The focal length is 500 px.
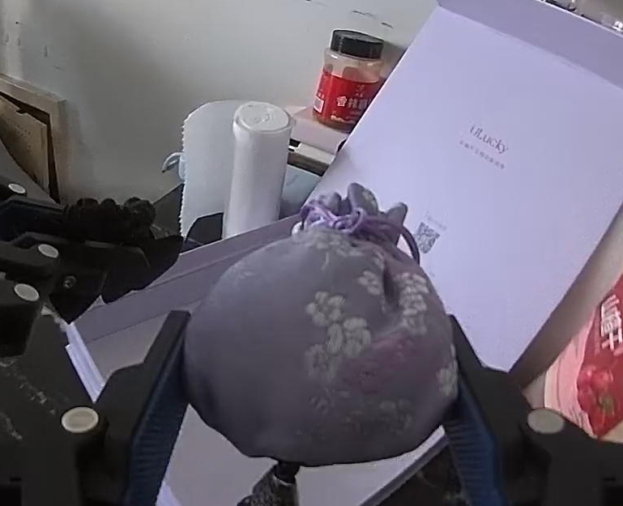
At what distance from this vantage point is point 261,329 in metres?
0.098

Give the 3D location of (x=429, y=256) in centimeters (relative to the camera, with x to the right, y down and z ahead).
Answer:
(9.0, 0.4, 37.4)

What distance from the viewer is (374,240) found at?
122 millimetres

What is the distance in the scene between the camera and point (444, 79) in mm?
387

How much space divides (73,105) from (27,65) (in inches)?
6.56

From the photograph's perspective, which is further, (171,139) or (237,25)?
(171,139)

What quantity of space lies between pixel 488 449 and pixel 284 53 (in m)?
0.617

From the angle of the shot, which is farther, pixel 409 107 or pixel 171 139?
pixel 171 139

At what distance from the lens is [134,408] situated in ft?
0.276

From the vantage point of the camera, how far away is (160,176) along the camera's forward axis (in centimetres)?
83.4

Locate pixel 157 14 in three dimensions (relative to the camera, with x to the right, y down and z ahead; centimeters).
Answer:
(-23.5, -35.5, 66.5)

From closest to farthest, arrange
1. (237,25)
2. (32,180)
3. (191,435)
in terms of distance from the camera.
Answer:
(191,435)
(237,25)
(32,180)

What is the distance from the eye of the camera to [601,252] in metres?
0.306

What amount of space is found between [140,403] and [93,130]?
899mm

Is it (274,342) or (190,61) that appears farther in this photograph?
(190,61)

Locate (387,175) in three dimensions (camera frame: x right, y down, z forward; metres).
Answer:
(0.063, -0.063, 0.403)

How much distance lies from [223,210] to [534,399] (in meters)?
0.349

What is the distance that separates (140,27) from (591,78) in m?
0.652

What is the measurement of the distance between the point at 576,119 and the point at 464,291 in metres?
0.153

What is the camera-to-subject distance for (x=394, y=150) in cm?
40.3

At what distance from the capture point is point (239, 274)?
0.374ft

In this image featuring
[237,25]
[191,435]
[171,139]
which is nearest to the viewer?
[191,435]

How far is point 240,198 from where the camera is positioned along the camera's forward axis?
44.5cm
